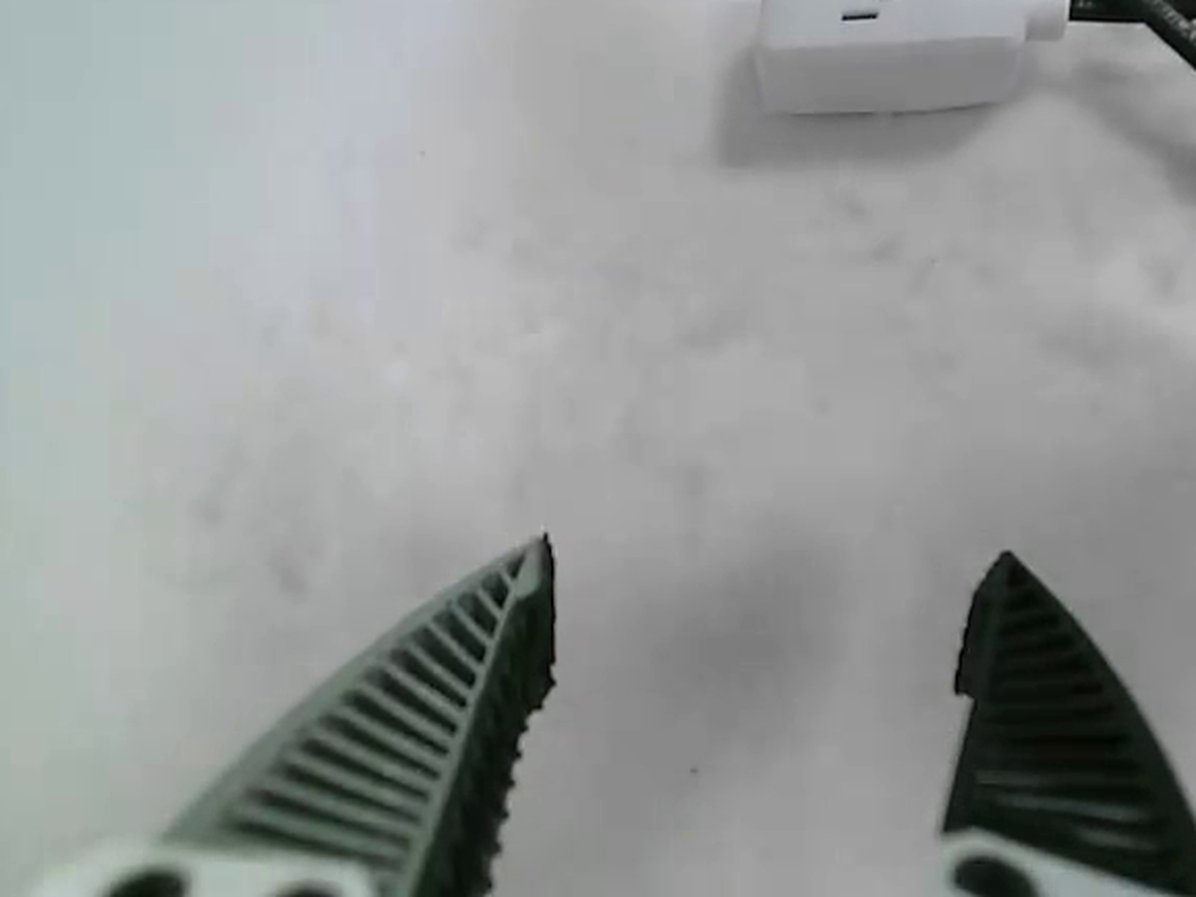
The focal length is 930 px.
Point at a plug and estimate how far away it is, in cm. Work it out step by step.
Location: (877, 21)
Edges: (759, 23), (1066, 23)
Size in the image = 1066 - 759 = 307 px
Physical size ≈ 5.6 cm
Depth = focal length × physical size / size in the image = 930 × 5.6 / 307 = 17.0 cm
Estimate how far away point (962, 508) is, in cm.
16.2
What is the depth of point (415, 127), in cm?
23.0
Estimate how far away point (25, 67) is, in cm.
28.8
